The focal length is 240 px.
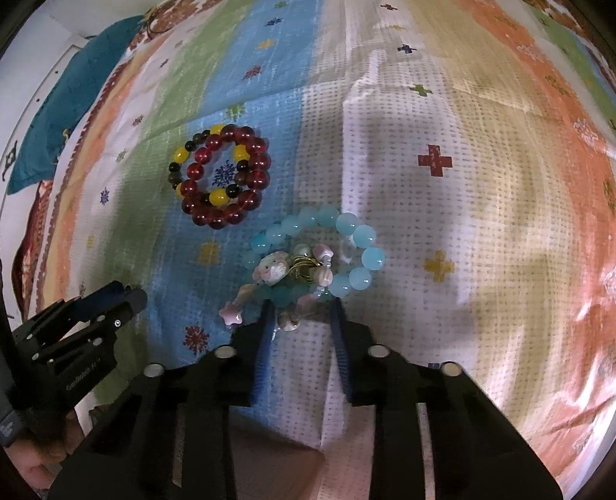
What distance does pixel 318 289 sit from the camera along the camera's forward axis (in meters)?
0.122

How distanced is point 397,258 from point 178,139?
0.697 feet

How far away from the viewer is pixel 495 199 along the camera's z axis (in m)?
0.104

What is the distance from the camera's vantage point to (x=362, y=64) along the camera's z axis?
0.143m

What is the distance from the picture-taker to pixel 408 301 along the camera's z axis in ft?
0.361

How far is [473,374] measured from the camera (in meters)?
0.091

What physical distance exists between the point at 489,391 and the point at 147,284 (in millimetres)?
246

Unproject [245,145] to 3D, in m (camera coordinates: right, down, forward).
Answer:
(-0.043, -0.073, 0.153)

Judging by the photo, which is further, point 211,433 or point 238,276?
point 238,276

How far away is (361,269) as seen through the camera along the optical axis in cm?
11.6

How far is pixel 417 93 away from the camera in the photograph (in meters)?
0.125

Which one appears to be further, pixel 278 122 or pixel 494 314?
pixel 278 122

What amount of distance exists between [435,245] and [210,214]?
0.138 m

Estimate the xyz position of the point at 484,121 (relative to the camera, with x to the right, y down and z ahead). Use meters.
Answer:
(0.116, -0.085, 0.110)

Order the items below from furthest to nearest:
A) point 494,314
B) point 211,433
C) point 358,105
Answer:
point 358,105
point 494,314
point 211,433

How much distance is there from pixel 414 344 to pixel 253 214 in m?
0.118

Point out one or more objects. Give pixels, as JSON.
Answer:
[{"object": "pale blue bead bracelet", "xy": [362, 245]}]

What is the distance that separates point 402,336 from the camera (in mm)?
107
